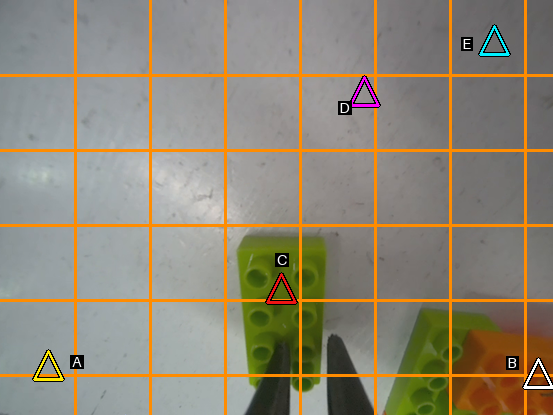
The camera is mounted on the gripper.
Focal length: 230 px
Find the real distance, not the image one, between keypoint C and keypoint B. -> 105 mm
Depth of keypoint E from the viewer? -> 70 mm
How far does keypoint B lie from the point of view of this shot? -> 87 mm
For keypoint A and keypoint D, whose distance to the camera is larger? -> Keypoint A
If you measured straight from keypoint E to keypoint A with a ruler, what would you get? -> 207 mm
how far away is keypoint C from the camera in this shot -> 83 mm
